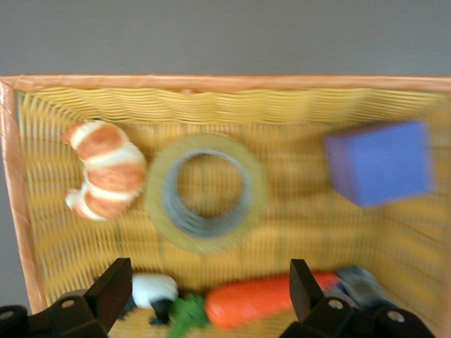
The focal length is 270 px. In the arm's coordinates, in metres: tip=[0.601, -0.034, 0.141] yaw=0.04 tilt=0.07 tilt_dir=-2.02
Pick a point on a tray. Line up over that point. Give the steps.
Tray: pixel (13, 211)
Going straight down, the gripper lands at: (222, 210)
Error right in the image ≈ -0.181 m
Error up in the image ≈ 0.019 m
Image right, in the arm's axes = (cos(yaw), sin(yaw)) = (cos(0.04), sin(0.04)) = (0.999, 0.040)
Image up, in the arm's axes = (-sin(yaw), cos(yaw)) = (-0.040, 0.999)
Move = error right · image right + error up · image up = -0.181 · (0.999, 0.040) + 0.019 · (-0.040, 0.999) = (-0.182, 0.012) m
New position = tip + move = (0.601, -0.034) + (-0.182, 0.012) = (0.419, -0.022) m
Distance to move = √((-0.182)² + 0.012²) = 0.182 m
Lined up before moving (within 0.02 m)? 0.182 ≥ 0.02, so no
